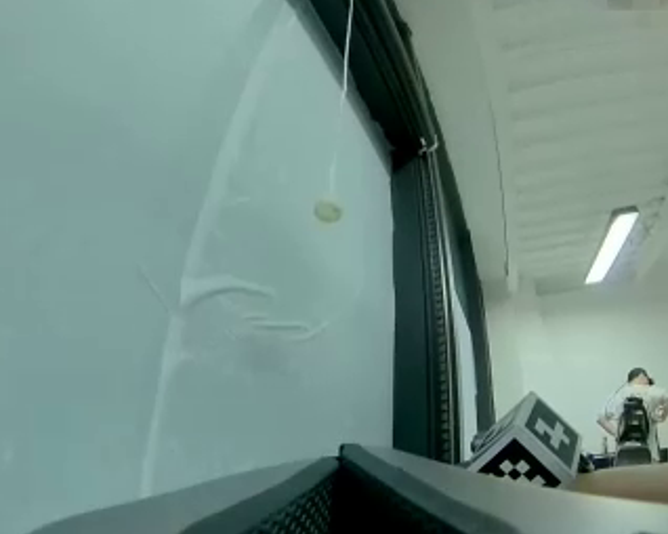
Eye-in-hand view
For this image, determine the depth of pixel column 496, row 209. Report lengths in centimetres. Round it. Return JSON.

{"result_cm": 206}

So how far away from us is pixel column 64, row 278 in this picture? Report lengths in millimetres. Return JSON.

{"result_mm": 120}

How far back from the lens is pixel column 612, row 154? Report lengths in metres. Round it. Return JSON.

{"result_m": 1.68}

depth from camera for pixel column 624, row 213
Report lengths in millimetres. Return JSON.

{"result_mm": 1728}

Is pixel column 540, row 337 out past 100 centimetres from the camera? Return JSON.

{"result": true}

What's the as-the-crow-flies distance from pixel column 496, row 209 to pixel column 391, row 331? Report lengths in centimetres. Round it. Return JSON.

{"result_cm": 194}

